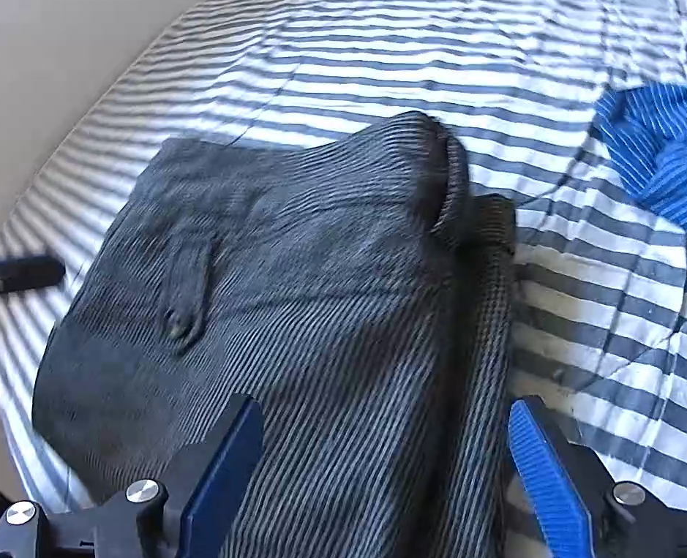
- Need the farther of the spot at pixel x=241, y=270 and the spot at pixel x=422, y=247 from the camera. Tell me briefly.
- The spot at pixel x=241, y=270, I'd say.
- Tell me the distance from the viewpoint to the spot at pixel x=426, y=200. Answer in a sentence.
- It's roughly 6.4 inches from the lens.
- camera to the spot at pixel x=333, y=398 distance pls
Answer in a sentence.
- I'd estimate 5.7 inches.
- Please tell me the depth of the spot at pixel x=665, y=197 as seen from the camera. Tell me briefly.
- About 6.9 inches from the camera.
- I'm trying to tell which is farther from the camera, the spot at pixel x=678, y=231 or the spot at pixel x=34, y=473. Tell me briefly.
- Farther: the spot at pixel x=34, y=473
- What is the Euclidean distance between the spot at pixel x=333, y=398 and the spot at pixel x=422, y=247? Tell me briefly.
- Close to 2.3 inches.
